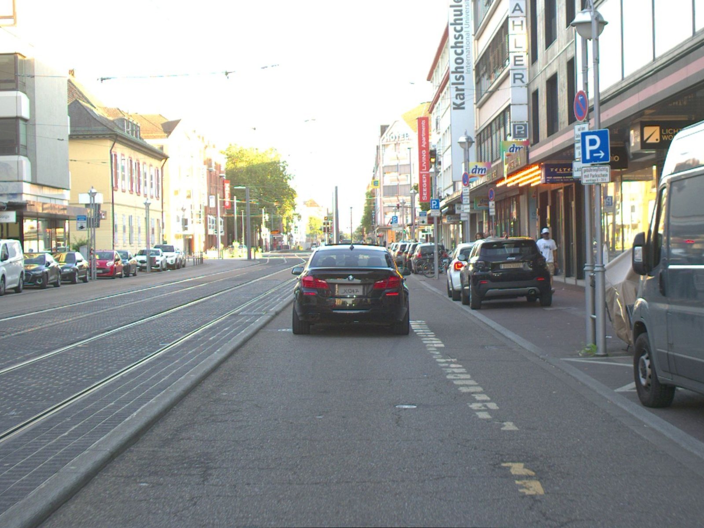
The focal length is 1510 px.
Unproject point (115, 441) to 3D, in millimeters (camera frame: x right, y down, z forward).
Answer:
(-1681, 1256, 10769)

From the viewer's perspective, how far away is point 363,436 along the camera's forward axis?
11540 millimetres

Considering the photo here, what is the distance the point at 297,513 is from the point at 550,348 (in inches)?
486

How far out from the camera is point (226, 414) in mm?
13205

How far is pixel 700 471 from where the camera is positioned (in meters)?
9.99

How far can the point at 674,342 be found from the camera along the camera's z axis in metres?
12.6

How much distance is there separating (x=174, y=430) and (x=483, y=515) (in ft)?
14.3

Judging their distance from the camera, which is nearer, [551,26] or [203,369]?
[203,369]

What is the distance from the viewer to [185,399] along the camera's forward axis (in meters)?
13.7

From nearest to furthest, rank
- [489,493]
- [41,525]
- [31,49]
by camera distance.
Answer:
[41,525] < [489,493] < [31,49]

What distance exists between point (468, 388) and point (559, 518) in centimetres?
705

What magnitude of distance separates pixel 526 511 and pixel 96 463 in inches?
118

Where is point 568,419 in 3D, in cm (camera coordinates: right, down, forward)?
(184, 131, 1279)

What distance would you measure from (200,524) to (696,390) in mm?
5456

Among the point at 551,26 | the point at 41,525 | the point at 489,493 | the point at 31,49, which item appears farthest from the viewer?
the point at 31,49

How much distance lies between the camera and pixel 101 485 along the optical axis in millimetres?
9366

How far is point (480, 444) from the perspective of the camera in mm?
11319

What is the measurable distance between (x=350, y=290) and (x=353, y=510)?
14.7 meters

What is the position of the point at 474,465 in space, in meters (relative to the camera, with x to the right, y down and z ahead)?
(0.82, 1.34, 10.10)

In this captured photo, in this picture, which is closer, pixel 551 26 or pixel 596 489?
pixel 596 489

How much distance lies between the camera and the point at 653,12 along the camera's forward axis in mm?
32832

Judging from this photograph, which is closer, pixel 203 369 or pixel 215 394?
pixel 215 394

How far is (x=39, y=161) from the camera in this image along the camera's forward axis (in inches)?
3013
